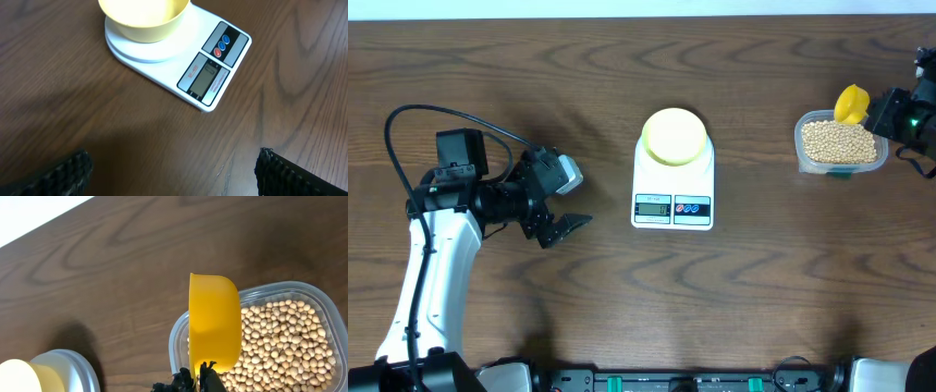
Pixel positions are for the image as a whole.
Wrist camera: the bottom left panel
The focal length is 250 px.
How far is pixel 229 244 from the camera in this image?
0.33 m

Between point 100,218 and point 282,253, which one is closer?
point 282,253

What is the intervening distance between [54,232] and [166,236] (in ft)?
0.80

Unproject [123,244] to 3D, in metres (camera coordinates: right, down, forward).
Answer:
(-0.081, -0.079, 0.411)

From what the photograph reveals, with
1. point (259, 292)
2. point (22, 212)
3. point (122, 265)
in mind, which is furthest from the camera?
point (22, 212)

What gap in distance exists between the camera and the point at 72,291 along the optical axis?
0.43 meters

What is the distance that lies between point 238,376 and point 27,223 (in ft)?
1.59

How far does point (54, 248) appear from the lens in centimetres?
48.0

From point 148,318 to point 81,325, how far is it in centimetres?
12.4

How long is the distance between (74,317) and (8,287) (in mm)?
198

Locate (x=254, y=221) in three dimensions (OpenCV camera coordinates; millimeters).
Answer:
(107, -96, 326)

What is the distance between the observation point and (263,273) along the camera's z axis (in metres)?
0.30

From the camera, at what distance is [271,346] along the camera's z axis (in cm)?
22.9

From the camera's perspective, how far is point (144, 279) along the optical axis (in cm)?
37.8

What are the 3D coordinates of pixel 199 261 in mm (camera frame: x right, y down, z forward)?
(36, -44, 346)

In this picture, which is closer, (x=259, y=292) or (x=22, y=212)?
(x=259, y=292)

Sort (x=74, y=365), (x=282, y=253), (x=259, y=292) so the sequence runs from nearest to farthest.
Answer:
(x=259, y=292) < (x=282, y=253) < (x=74, y=365)

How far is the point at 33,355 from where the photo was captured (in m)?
0.44

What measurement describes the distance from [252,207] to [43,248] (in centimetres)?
39.0

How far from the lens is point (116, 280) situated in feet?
1.31

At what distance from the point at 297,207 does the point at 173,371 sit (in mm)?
250

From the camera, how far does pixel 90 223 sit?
17.91 inches

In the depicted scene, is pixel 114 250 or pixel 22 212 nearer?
pixel 114 250
